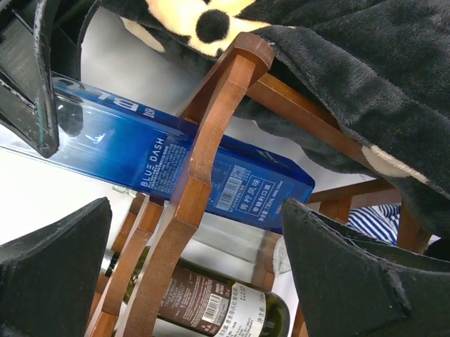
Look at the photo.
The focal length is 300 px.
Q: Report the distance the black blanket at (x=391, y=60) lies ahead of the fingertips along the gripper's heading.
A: approximately 10.6 cm
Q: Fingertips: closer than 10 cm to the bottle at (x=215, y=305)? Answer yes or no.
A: no
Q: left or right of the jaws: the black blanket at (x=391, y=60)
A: right
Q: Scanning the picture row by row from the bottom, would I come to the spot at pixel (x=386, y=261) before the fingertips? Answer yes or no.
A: yes
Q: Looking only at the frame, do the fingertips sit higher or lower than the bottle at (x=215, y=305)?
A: higher
